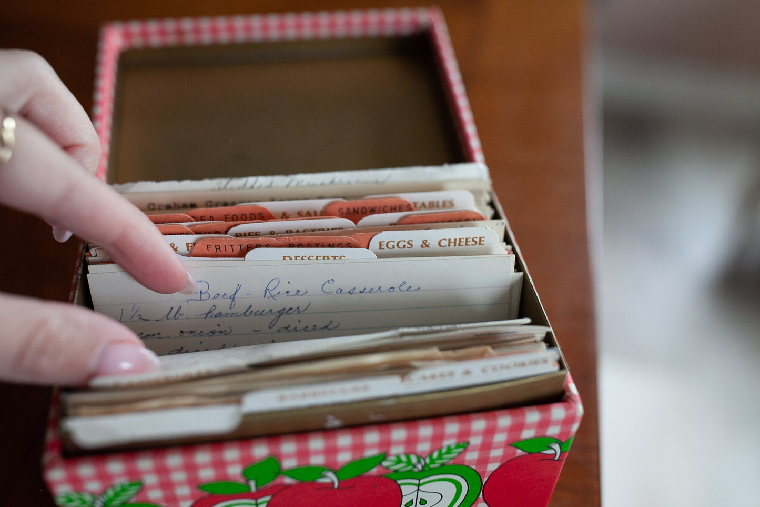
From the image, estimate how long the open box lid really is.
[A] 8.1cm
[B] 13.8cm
[B] 13.8cm
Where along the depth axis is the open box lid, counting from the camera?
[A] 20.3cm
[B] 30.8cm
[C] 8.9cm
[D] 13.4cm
[B] 30.8cm
